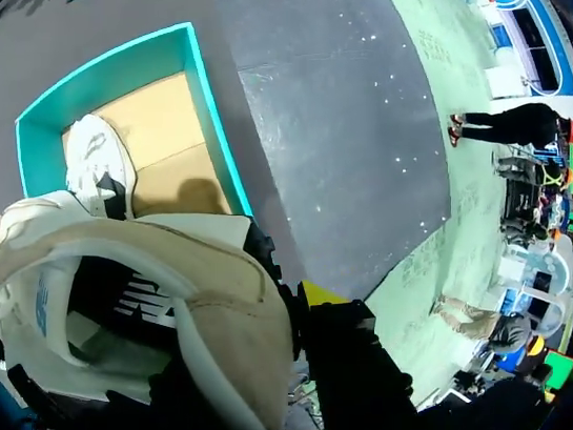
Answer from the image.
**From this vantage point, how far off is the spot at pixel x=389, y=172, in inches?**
I'd say 59.2 inches.

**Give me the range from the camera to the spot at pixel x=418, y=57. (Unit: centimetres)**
150.8 centimetres, roughly.

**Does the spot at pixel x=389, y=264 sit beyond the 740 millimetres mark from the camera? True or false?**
true

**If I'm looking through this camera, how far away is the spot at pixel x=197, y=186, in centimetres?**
Close to 35.1 centimetres.

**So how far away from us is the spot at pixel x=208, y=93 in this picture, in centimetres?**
About 21.5 centimetres from the camera.

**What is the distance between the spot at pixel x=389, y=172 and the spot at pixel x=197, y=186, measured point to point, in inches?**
58.7 inches

